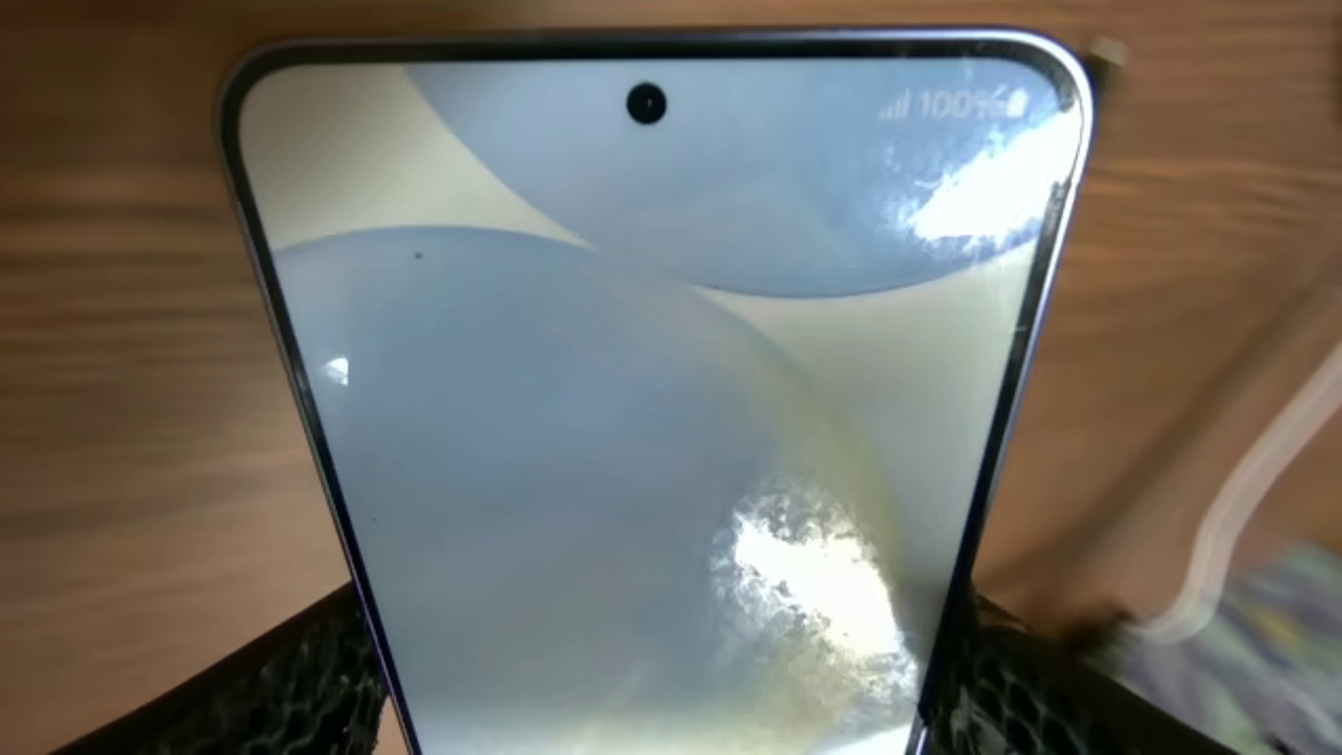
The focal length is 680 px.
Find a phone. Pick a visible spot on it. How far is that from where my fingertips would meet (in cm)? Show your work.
Where the fingertips would meet: pixel (666, 619), depth ≈ 9.5 cm
Phone: pixel (655, 259), depth ≈ 6.9 cm
Ahead = object depth − fingertip depth = 6.9 − 9.5 = -2.6 cm
Right of the fingertips ≈ -0.1 cm
Down from the fingertips ≈ -4.6 cm
Distance = √(ahead² + right² + down²) = √((-2.6)² + (-0.1)² + (-4.6)²) = 5.3 cm
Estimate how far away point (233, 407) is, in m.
0.156
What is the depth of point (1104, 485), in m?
0.409
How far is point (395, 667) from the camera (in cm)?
8.9
